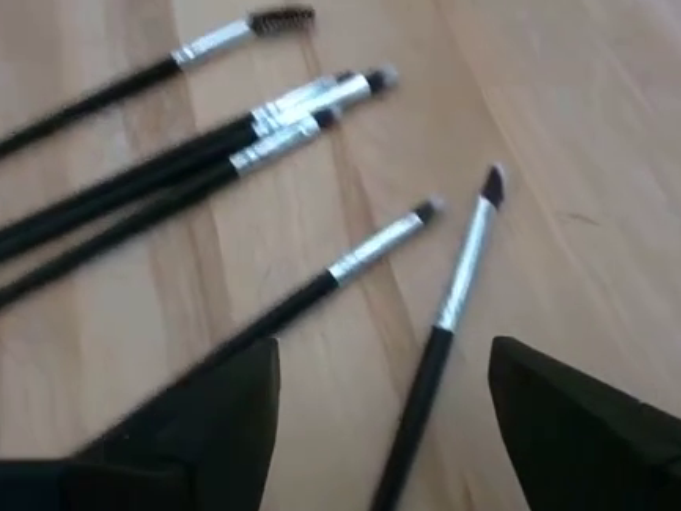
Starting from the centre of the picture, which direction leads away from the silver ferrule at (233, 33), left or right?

right

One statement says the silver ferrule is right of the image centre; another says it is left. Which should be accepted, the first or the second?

the second

